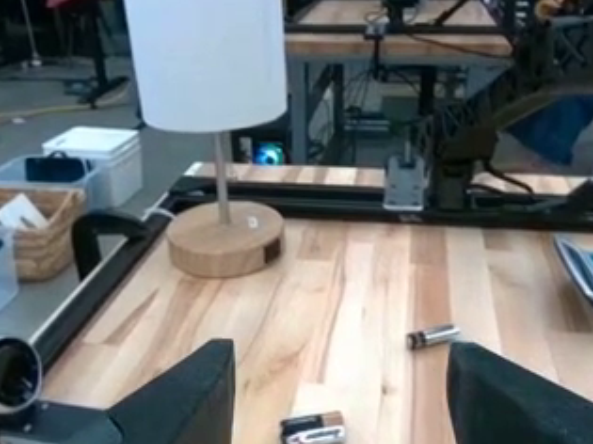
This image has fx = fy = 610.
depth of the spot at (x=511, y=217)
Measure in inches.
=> about 30.3 in
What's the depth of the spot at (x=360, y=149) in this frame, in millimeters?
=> about 3067 mm
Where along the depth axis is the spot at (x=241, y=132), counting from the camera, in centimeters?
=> about 251.5 cm
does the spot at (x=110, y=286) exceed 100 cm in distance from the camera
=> no
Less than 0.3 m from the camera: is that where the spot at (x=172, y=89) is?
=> no
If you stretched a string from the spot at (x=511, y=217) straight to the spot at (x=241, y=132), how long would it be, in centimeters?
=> about 184.8 cm
